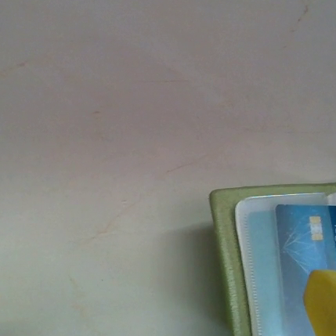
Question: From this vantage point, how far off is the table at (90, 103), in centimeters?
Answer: That's 14.9 cm.

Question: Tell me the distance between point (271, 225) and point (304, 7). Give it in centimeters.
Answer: Looks like 14.0 cm.

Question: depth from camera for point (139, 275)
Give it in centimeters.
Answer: Depth: 14.1 cm.

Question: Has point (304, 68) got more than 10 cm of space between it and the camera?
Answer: Yep.

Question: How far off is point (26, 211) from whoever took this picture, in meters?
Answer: 0.133 m from the camera.

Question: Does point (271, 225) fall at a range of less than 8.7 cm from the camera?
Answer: Nope.

